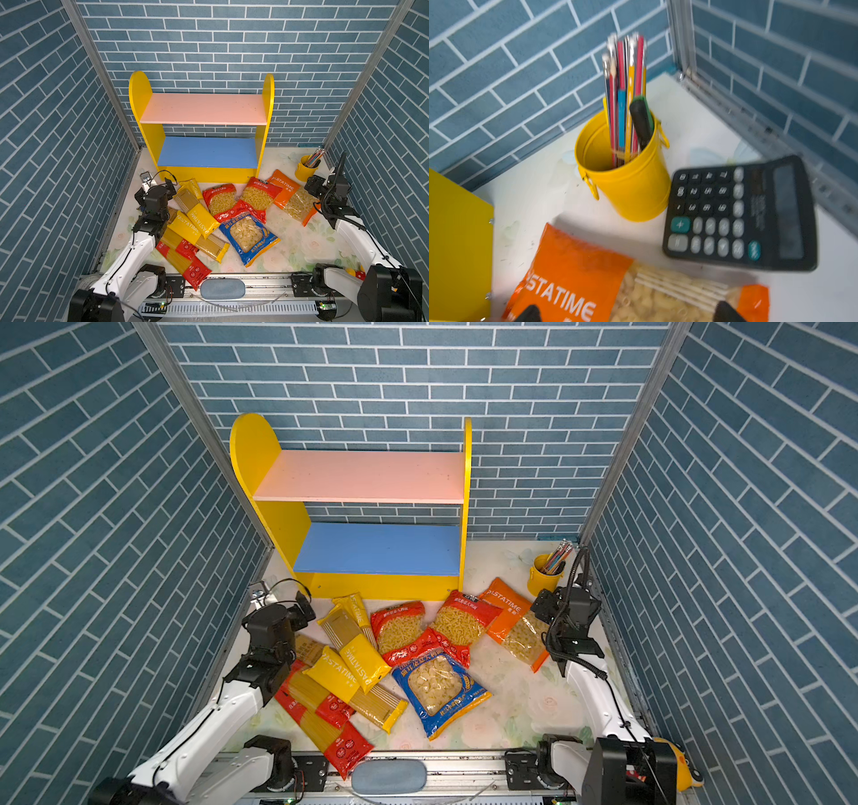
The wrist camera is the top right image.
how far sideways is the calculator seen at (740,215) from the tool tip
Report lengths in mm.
right: 132
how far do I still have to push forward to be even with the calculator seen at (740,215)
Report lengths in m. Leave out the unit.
0.139
